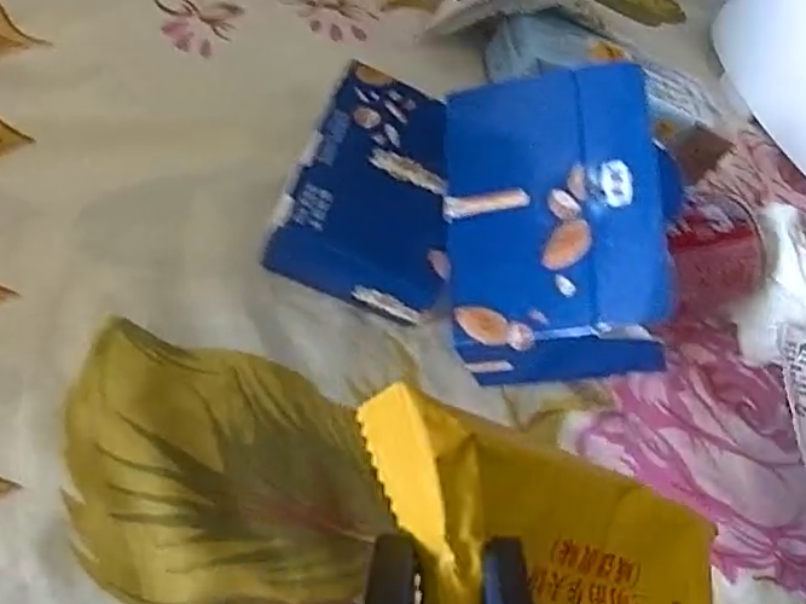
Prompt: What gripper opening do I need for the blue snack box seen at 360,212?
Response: 0.052 m.

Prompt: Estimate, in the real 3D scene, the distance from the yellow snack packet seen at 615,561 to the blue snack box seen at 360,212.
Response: 0.138 m.

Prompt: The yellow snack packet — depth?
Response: 0.150 m.

